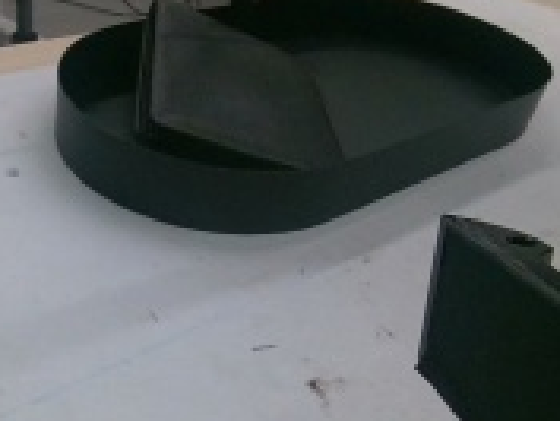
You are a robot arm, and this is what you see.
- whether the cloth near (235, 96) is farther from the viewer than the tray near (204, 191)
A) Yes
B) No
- A)
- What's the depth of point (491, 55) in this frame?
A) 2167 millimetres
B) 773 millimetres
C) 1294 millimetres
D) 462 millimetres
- D)
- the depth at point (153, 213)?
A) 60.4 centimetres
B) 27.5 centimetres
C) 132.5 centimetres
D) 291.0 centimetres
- B)
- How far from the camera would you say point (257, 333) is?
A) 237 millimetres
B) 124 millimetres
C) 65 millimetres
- A)
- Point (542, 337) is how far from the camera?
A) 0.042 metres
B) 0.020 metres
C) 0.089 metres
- C)
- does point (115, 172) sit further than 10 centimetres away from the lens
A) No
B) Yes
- B)
